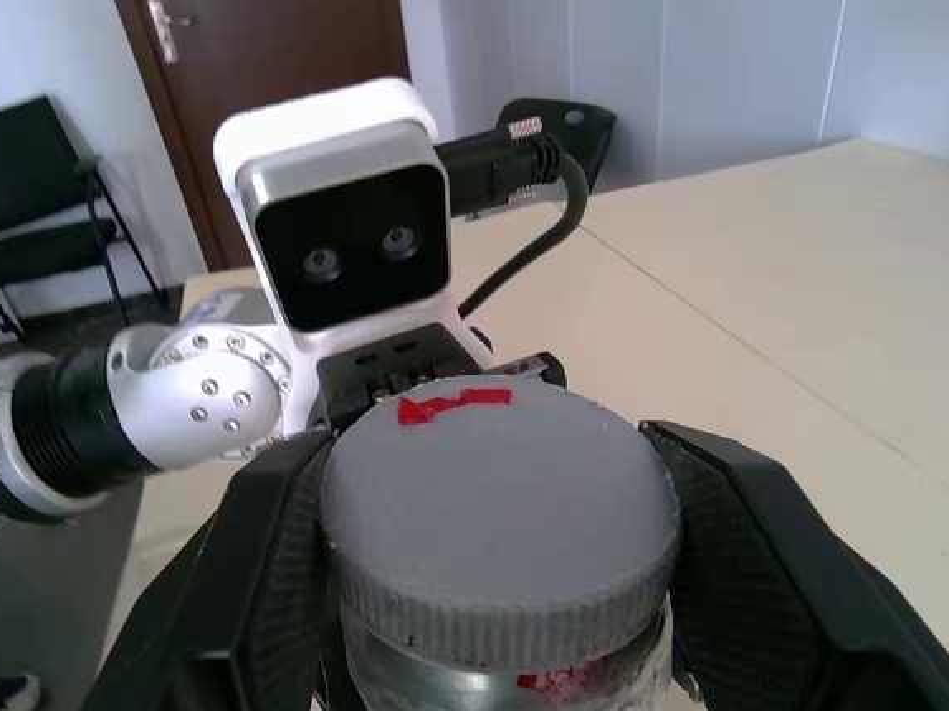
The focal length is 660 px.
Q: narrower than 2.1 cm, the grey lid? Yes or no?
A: No.
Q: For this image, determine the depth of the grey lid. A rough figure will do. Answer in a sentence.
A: It's about 8 cm away.
